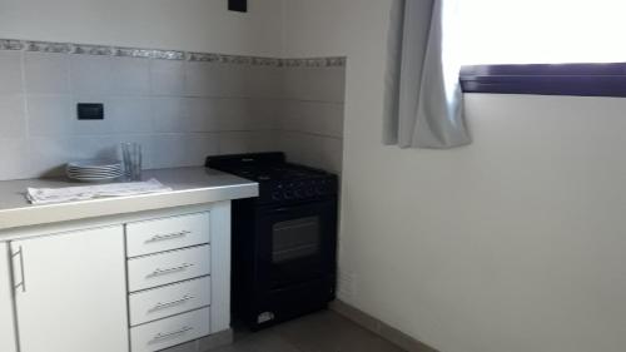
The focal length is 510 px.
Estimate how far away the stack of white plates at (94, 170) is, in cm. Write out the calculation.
Opposite edges: (65, 170), (123, 170)
Actual size ≈ 26.4 cm
Apparent size = 123 - 65 = 58 px
Depth = focal length × actual size / apparent size = 510 × 26.4 / 58 = 232.1 cm
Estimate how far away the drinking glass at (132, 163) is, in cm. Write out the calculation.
Opposite edges: (130, 142), (133, 180)
Actual size ≈ 18.3 cm
Apparent size = √((133 - 130)² + (180 - 142)²) = 38 px
Depth = focal length × actual size / apparent size = 510 × 18.3 / 38 = 245.6 cm
